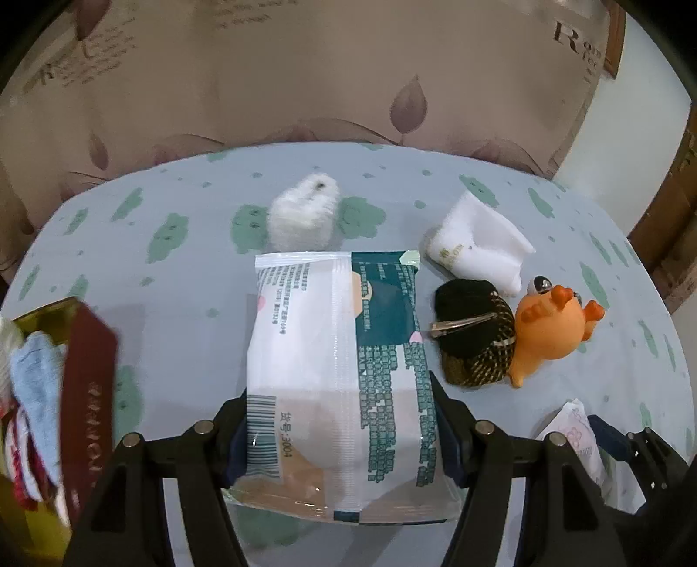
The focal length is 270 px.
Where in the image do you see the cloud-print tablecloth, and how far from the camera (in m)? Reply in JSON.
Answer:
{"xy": [183, 279], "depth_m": 0.187}

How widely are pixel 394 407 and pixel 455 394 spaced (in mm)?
85

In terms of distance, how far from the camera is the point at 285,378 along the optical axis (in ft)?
0.30

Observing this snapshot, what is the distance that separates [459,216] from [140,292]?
0.27 m

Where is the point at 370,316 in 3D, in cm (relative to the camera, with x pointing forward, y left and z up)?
(10.7, -1.1, -0.7)

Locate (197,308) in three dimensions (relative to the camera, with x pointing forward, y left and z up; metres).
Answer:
(0.173, 0.106, -0.005)

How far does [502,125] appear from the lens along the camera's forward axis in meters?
0.28

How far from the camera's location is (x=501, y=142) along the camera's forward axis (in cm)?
31.1

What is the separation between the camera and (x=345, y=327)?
0.10 meters

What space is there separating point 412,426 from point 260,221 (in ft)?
0.70

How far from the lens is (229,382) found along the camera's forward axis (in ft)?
0.48

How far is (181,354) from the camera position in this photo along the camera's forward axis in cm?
15.2

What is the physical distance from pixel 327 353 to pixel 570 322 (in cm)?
13.1

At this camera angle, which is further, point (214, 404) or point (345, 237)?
point (345, 237)

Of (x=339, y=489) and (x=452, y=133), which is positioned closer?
(x=339, y=489)

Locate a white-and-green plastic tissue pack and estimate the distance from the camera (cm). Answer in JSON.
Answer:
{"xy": [336, 375], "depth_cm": 9.3}

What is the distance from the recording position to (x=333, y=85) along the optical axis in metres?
0.26

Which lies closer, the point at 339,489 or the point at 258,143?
the point at 339,489

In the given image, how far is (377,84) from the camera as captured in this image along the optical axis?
0.850 feet

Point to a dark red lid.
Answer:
[83,371]
